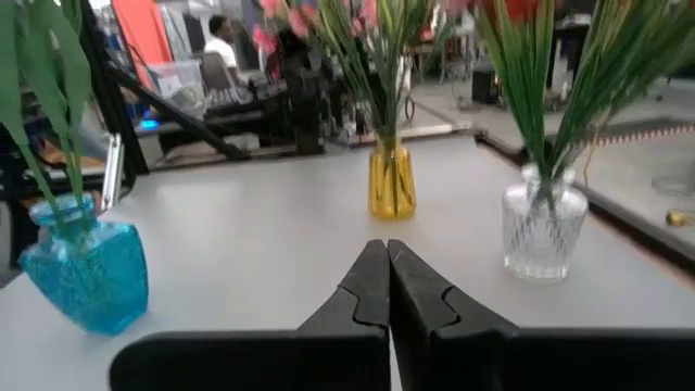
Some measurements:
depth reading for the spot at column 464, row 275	14 inches
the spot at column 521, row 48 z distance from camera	10 inches
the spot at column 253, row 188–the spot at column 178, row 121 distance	10 inches
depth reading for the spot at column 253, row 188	25 inches
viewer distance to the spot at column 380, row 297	3 inches
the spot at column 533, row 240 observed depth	13 inches
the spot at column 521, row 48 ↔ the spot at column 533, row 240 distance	7 inches
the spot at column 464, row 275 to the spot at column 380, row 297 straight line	12 inches
